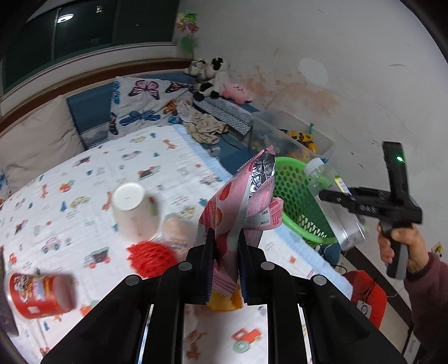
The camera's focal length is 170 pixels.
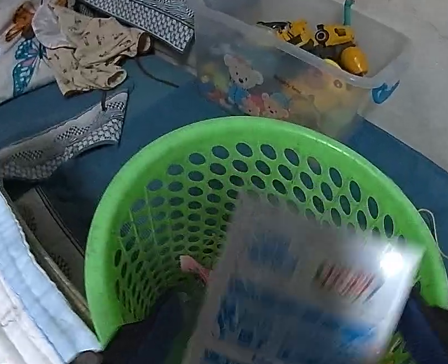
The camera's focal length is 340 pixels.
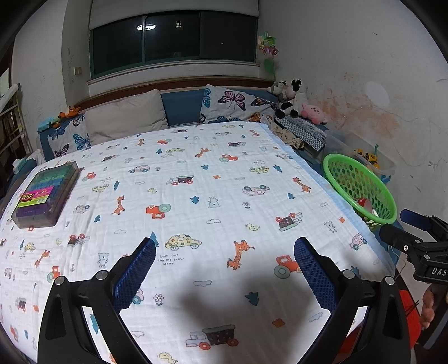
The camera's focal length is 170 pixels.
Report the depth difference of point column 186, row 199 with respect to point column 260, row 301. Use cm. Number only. 13.1
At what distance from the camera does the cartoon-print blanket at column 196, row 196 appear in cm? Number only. 31.2
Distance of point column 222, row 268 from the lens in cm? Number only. 20.9
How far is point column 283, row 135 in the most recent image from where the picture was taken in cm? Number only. 112.3
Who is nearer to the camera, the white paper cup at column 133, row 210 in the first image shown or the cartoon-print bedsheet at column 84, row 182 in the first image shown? white paper cup
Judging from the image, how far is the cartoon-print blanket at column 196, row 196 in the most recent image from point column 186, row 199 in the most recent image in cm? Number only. 1.9
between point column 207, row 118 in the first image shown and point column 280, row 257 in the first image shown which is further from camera point column 207, row 118 in the first image shown
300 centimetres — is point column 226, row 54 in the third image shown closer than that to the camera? Yes
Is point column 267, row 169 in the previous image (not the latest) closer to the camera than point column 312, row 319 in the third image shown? No
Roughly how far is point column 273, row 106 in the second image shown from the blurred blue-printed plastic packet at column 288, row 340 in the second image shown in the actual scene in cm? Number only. 61.5
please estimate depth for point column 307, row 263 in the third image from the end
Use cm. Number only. 26.6
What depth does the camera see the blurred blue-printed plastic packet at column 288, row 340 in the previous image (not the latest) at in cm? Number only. 9.9
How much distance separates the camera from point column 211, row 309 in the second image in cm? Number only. 11.0
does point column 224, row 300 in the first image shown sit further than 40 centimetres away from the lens No
